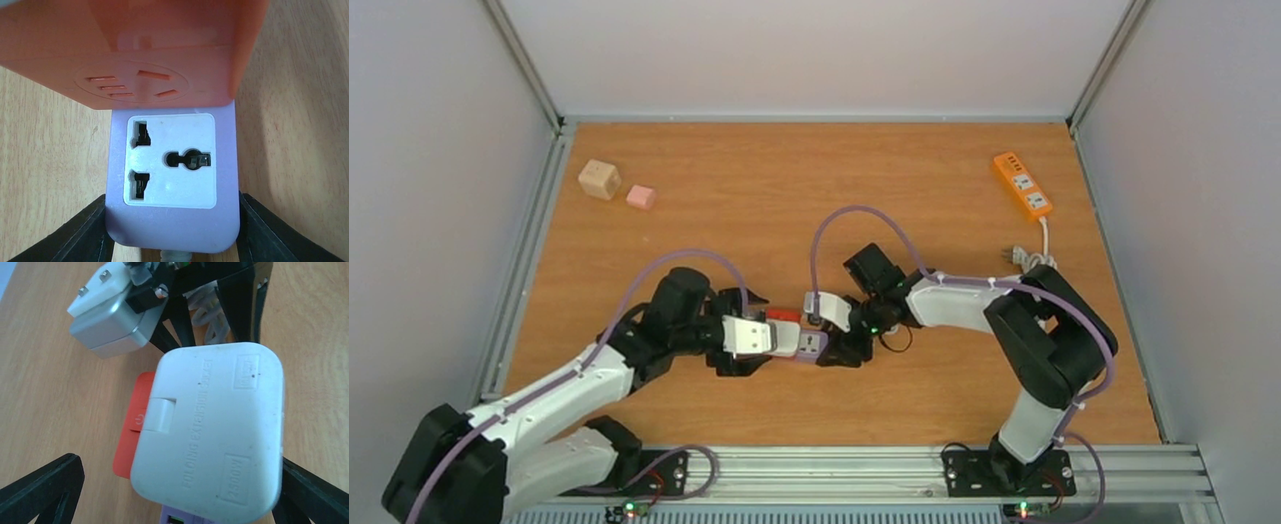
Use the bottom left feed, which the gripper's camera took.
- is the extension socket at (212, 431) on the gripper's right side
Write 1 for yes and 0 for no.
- 1
